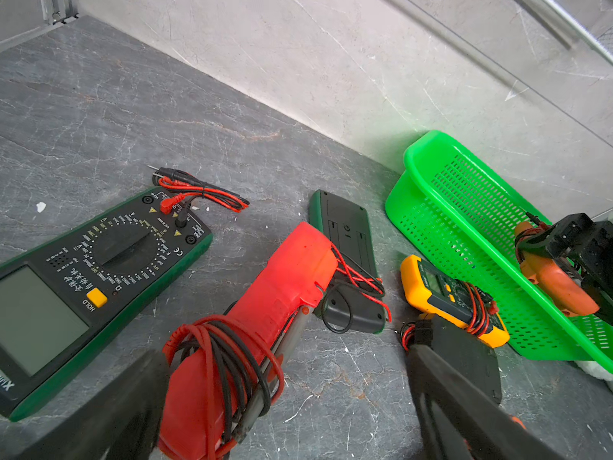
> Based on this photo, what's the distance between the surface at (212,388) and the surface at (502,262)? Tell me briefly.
approx 36.8 centimetres
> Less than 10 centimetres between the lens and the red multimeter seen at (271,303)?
nope
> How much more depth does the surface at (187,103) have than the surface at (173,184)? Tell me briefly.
About 10.0 centimetres further away.
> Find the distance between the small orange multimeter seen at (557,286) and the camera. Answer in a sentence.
The camera is 37.6 centimetres from the small orange multimeter seen at (557,286).
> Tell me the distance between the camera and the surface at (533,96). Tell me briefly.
About 48.0 centimetres from the camera.
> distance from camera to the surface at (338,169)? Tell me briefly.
Roughly 46.7 centimetres.
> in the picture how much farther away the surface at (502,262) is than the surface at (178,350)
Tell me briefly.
Around 19.2 centimetres, I think.
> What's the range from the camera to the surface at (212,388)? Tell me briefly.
Estimated at 13.3 centimetres.
